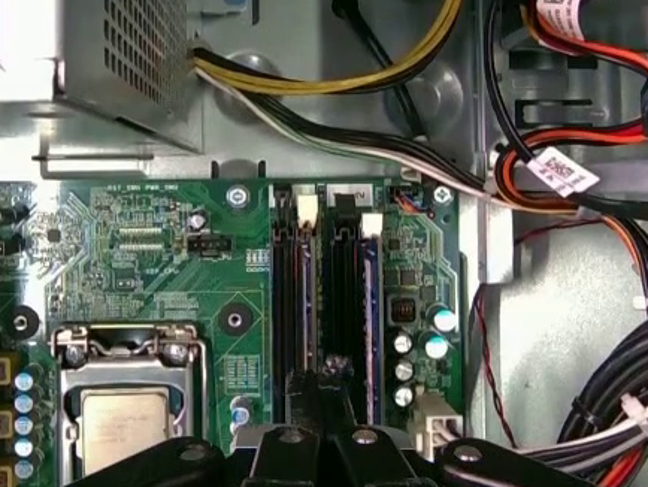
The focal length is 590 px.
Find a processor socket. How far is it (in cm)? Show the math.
Location: (135, 380)
Edges: (60, 405), (208, 396)
Size in the image = √((208 - 60)² + (405 - 396)²) = 148 px
True size ≈ 5.1 cm
Distance = focal length · true size / size in the image = 590 · 5.1 / 148 = 20.3 cm
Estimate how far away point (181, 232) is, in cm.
21.0
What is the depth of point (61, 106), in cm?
7.5
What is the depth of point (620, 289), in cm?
23.1
